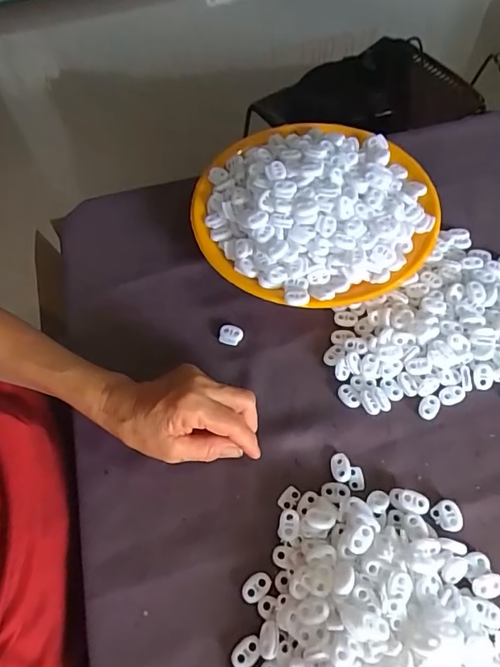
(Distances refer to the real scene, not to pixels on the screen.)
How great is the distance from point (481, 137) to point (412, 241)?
0.23m

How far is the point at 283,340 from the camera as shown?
17.78 inches

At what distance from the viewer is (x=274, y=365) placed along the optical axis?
44.3cm

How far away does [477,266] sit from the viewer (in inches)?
18.40

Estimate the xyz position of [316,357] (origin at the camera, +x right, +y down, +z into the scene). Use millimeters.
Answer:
(62, 23, 442)

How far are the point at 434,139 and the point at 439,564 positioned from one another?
0.48 meters

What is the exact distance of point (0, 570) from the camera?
0.33m

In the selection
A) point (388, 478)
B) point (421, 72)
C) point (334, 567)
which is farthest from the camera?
point (421, 72)

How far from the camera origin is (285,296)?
1.392 feet

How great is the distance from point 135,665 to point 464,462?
0.945 feet

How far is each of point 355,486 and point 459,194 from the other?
1.187ft

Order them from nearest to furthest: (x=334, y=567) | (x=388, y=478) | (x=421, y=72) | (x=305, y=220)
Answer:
(x=334, y=567) < (x=388, y=478) < (x=305, y=220) < (x=421, y=72)

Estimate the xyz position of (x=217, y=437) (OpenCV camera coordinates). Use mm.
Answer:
(-26, 83, 378)

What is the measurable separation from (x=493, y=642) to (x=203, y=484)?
0.752 feet

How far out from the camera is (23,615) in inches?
13.45

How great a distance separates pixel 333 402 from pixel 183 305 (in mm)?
182

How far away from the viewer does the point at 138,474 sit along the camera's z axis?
395mm

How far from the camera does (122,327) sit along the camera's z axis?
47.8 cm

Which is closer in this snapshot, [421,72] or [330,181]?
[330,181]

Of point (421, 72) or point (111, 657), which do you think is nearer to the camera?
point (111, 657)

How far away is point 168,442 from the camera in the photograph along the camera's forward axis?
36.4 centimetres

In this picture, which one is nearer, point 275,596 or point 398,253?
point 275,596

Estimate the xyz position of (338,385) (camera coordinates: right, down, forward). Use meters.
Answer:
(0.079, 0.047, 0.422)
